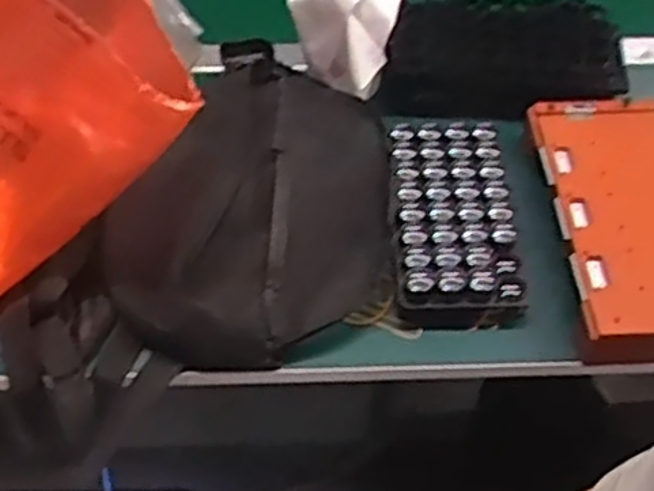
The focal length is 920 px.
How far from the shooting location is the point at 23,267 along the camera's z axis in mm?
678

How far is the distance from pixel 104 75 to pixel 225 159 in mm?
189

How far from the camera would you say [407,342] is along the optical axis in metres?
0.69

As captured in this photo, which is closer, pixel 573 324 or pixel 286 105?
pixel 573 324

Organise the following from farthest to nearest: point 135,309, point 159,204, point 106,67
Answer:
point 159,204 → point 135,309 → point 106,67

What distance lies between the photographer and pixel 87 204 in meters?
0.66

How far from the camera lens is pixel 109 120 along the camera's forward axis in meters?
0.63

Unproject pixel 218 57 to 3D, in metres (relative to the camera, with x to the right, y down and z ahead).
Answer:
(-0.105, -0.181, 0.896)

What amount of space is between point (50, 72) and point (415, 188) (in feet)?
0.96

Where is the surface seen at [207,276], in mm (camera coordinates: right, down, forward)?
(-95, 25, 735)

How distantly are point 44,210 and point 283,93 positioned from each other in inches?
9.89

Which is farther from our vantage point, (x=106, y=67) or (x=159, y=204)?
(x=159, y=204)

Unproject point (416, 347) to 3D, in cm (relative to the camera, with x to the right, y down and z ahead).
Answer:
(6.7, 7.7, 69.0)

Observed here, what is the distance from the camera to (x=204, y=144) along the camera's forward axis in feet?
2.60

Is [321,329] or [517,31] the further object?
[517,31]

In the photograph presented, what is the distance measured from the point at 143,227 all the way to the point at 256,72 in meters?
0.20

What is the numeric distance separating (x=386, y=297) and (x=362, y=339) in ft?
0.15

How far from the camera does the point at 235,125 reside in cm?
80.5

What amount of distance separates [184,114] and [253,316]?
0.523 ft

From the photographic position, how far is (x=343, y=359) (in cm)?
67.9

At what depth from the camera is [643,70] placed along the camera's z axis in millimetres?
918

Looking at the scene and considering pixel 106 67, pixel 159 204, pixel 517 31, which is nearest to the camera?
pixel 106 67

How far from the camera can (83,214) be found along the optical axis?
2.184 feet
